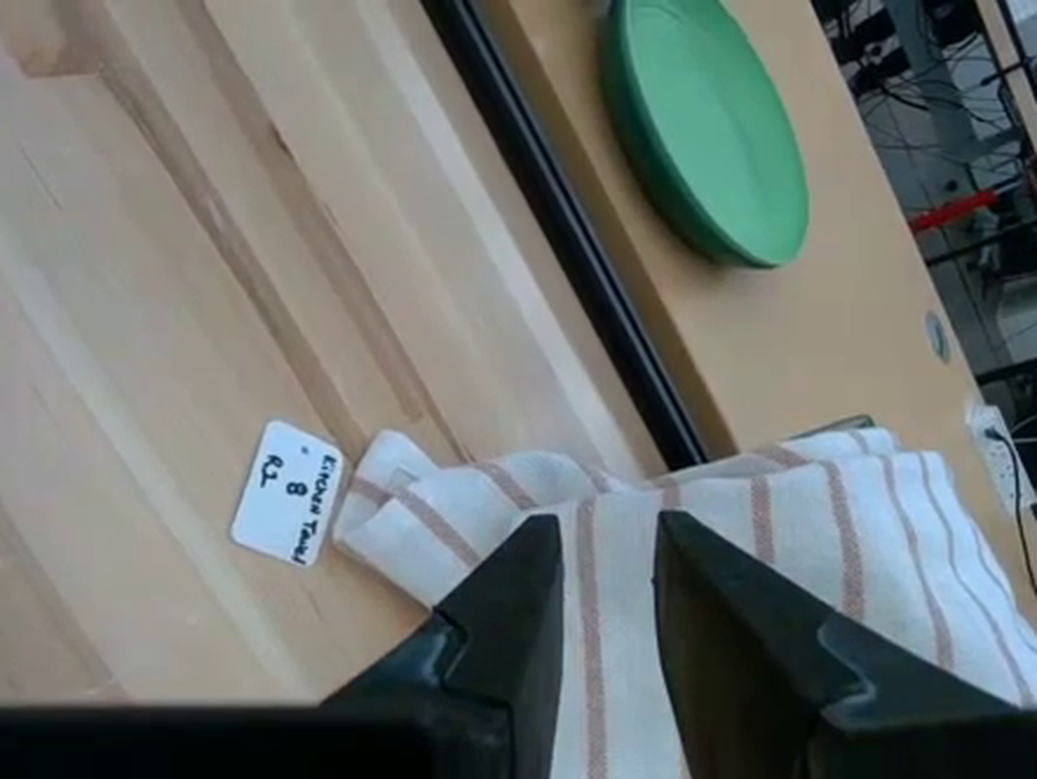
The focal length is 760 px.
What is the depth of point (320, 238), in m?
0.330
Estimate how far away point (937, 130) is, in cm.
285.4
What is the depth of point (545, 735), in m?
0.079
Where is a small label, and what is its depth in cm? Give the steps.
Position in the image: (287, 512)
Edges: (271, 555), (310, 437)
Apparent size = √((310 - 271)² + (555 - 437)²) = 124 px
True size ≈ 4.8 cm
Distance from the camera = focal length × true size / apparent size = 760 × 4.8 / 124 = 29.4 cm
